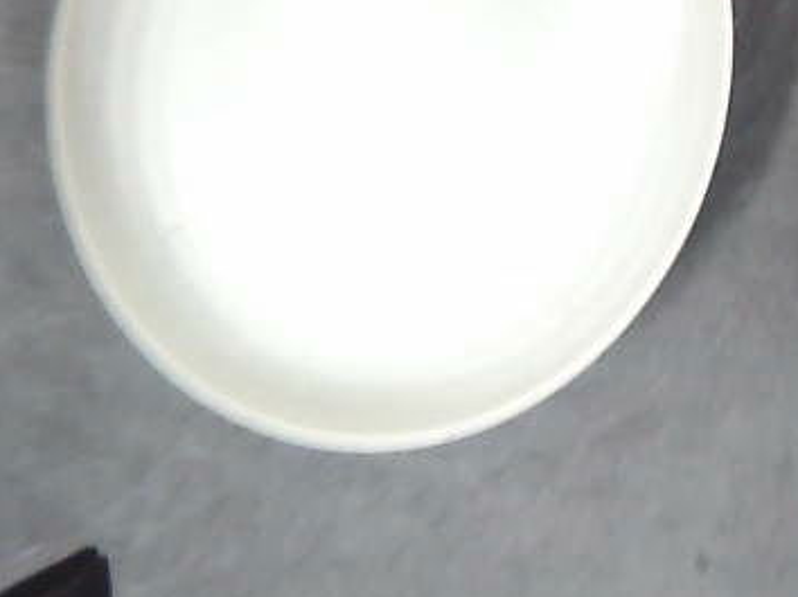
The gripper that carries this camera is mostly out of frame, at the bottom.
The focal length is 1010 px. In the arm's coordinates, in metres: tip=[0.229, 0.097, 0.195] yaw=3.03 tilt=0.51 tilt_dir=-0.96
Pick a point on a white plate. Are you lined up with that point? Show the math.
White plate: pixel (393, 102)
Going straight down, the gripper lands at: (692, 443)
Gap right in the image ~ -0.090 m
Gap up in the image ~ 0.100 m
Image right, in the arm's axes = (cos(yaw), sin(yaw)) = (cos(3.03), sin(3.03)) = (-0.994, 0.111)
Image up, in the arm's axes = (-sin(yaw), cos(yaw)) = (-0.111, -0.994)
Move = gap right * image right + gap up * image up = -0.090 * (-0.994, 0.111) + 0.100 * (-0.111, -0.994) = (0.078, -0.109) m
Goal = tip + move = (0.229, 0.097) + (0.078, -0.109) = (0.307, -0.012) m
Length of the move = sqrt(0.078**2 + (-0.109)**2) = 0.134 m
Lined up (within 0.02 m)? 0.134 >= 0.02, so no
